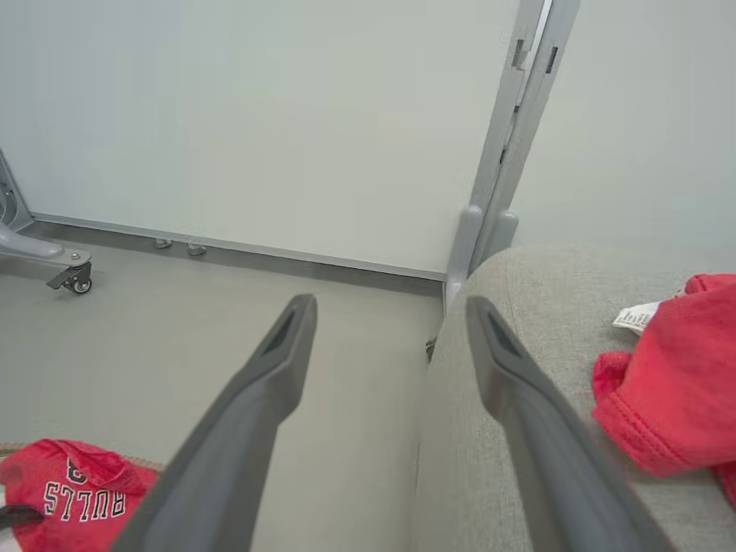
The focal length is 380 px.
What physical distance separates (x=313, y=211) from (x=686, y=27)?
64.3 centimetres

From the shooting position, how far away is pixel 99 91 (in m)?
0.65

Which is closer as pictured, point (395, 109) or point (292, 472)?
point (292, 472)

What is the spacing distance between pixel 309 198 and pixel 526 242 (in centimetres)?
42.6

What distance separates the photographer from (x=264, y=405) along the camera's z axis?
0.08 meters

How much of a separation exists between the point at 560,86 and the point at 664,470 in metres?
0.57

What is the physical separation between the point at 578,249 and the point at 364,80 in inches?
16.44

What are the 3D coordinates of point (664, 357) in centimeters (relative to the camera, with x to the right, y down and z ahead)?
(16.4, 4.5, 20.0)

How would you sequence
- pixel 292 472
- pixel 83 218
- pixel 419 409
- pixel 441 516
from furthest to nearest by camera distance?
pixel 83 218 → pixel 419 409 → pixel 292 472 → pixel 441 516

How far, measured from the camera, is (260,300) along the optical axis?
78.1 cm

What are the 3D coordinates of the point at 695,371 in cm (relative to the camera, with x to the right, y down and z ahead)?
(16.8, 4.9, 18.4)

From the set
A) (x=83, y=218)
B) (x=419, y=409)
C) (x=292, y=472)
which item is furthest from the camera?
(x=83, y=218)

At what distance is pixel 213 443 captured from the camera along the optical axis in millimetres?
67

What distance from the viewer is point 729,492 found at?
0.538 ft

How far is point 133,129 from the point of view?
2.254ft

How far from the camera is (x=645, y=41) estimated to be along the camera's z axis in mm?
507

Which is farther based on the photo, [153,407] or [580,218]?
[580,218]

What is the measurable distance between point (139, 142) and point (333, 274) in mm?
460

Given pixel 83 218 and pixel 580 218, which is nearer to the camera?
pixel 580 218

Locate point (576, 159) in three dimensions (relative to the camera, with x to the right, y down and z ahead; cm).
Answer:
(34.8, -19.5, 61.3)

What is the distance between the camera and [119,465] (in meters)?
0.31

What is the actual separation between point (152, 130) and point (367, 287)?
1.686 ft

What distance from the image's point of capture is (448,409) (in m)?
0.31
